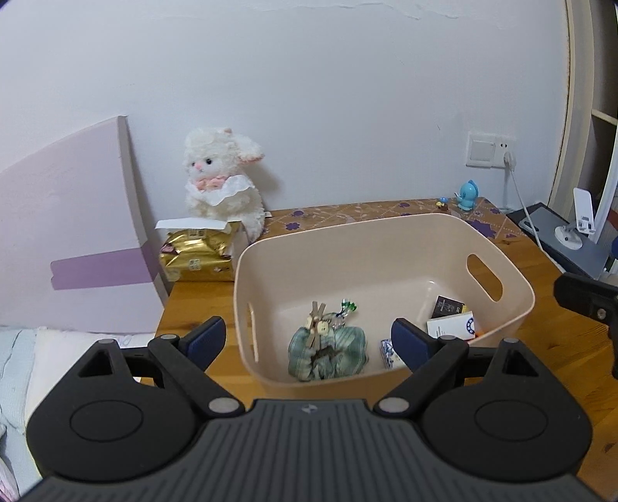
- camera-to-beige plastic bin at (387, 232) distance: 364 millimetres
- distance camera to the black box at (449, 307): 332 millimetres
- the wall socket at (489, 150) depth: 590 millimetres
- shallower of the green checked cloth pouch at (328, 356) and the white plush lamb at (220, 185): the green checked cloth pouch
- the white box at (453, 326) distance from lens: 303 millimetres
- larger camera distance the point at (76, 351) or the point at (541, 270): the point at (76, 351)
- d(the point at (76, 351), the point at (405, 455)): 908 millimetres
